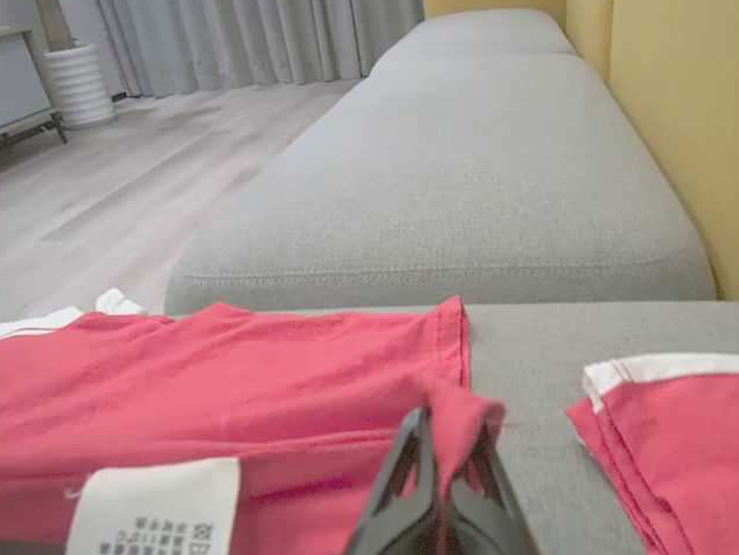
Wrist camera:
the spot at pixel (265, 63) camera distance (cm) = 369
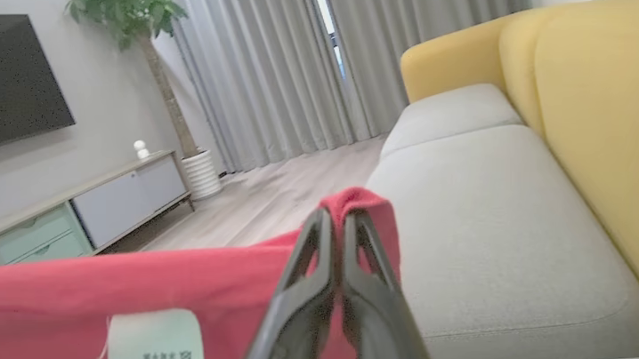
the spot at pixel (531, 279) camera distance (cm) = 63
